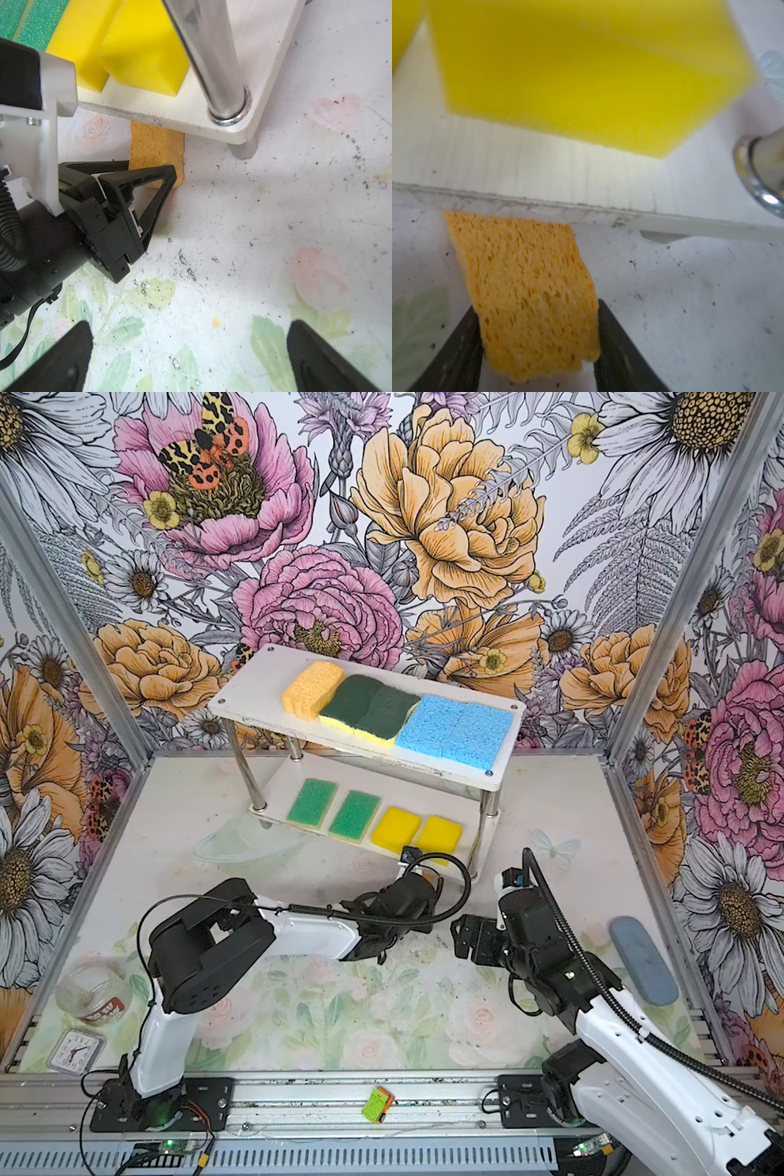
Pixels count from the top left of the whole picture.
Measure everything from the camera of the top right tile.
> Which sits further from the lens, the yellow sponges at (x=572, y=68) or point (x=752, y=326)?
point (x=752, y=326)
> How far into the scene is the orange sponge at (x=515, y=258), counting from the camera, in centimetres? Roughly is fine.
8
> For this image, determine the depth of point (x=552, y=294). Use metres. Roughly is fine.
0.08
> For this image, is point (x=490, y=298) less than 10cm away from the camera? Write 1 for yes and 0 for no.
1
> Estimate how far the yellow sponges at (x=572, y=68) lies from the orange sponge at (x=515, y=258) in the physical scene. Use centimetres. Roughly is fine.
6
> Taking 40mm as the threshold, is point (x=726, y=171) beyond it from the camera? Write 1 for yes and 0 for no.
1
